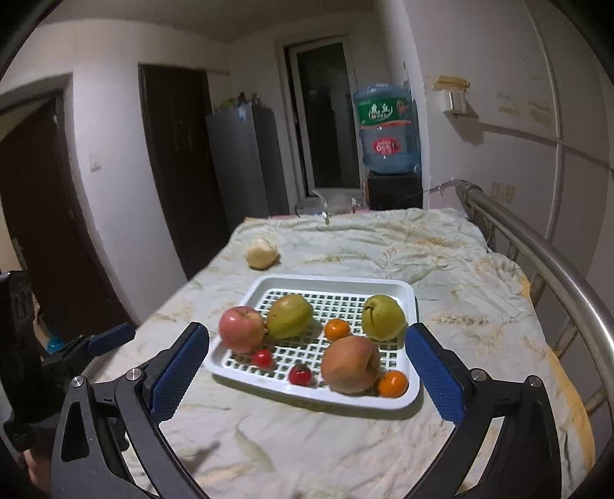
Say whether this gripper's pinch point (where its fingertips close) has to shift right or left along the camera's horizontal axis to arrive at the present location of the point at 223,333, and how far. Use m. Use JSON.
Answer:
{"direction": "left", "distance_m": 0.124}

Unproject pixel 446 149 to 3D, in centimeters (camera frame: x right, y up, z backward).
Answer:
(51.3, 38.4, -67.8)

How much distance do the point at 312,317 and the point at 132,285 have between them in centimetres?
156.1

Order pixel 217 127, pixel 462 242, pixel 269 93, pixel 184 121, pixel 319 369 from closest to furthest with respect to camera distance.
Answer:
pixel 319 369, pixel 462 242, pixel 184 121, pixel 217 127, pixel 269 93

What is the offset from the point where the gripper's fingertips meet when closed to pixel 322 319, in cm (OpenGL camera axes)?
(3.0, -7.6, -27.8)

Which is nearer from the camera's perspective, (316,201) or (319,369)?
(319,369)

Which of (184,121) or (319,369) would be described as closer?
(319,369)

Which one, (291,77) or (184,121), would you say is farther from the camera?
(291,77)

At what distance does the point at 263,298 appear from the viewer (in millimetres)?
478

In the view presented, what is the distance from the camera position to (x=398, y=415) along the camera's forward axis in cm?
23.5

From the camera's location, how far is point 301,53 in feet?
6.474

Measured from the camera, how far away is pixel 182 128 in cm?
161.5

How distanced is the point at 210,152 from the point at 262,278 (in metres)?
2.008

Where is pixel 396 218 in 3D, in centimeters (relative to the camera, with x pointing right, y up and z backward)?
(27.3, 11.2, -65.7)

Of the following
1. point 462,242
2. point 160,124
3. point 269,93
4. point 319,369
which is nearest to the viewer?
point 319,369

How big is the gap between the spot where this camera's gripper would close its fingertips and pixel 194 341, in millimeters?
63

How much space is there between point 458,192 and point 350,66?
80.04 inches

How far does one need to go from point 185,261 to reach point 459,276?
6.399 ft

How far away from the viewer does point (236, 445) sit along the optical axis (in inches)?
8.68

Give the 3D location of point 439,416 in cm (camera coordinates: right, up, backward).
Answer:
(17.3, -20.7, -21.4)

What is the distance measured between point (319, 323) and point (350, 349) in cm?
14.7

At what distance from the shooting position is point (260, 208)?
217.3cm

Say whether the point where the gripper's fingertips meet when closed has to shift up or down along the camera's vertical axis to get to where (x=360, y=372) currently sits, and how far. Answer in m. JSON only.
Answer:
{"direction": "down", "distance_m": 0.096}

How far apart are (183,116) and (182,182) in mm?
616

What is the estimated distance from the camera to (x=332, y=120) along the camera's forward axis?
234.8 centimetres

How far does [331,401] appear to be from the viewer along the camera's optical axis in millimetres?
244

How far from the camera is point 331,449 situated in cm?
21.0
